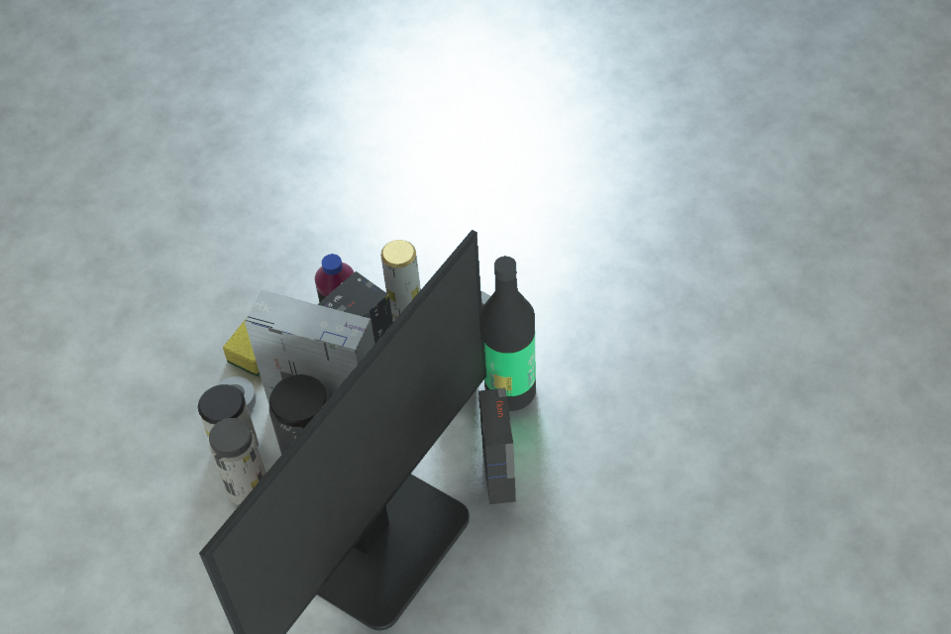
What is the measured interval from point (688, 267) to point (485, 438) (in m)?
0.531

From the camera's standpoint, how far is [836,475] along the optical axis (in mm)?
2053

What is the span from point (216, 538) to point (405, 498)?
0.510 metres

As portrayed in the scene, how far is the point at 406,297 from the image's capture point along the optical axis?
86.60 inches

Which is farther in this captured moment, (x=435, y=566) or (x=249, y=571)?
(x=435, y=566)

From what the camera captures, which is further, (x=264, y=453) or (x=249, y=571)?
(x=264, y=453)

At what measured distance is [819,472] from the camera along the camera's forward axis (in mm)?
2057

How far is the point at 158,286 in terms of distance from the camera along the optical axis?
90.62 inches

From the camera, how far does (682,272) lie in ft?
7.460

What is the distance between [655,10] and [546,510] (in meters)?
1.034

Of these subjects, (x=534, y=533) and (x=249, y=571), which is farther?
(x=534, y=533)

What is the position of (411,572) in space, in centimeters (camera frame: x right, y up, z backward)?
(-8.7, -34.7, -198.2)

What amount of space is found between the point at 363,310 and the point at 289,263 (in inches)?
11.49

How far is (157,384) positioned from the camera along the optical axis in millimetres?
2192

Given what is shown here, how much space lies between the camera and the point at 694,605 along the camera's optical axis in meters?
1.946

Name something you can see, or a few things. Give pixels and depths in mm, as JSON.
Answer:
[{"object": "box", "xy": [497, 446], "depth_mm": 1922}, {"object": "monitor", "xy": [362, 475], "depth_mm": 1837}]

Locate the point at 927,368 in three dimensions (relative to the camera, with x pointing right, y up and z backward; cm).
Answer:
(66.8, -7.5, -215.2)

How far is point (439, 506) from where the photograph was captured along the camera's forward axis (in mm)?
2039
